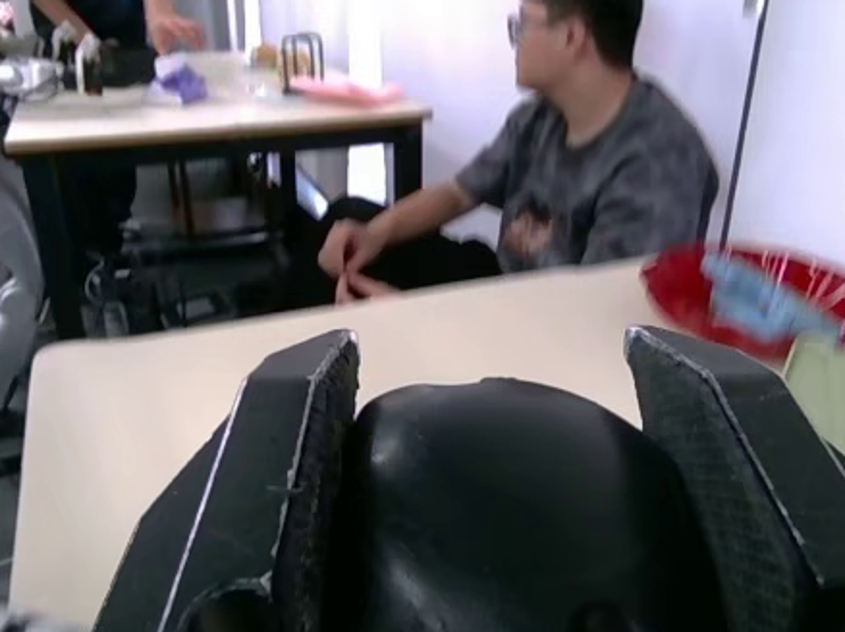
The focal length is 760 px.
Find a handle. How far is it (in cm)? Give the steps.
Location: (504, 552)
Opposite edges: (330, 572), (712, 572)
Apparent size = 712 - 330 = 382 px
Real size ≈ 3.6 cm
Distance = focal length * real size / apparent size = 760 * 3.6 / 382 = 7.2 cm
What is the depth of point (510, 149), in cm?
137.1
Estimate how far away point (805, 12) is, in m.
0.857
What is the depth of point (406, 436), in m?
0.079
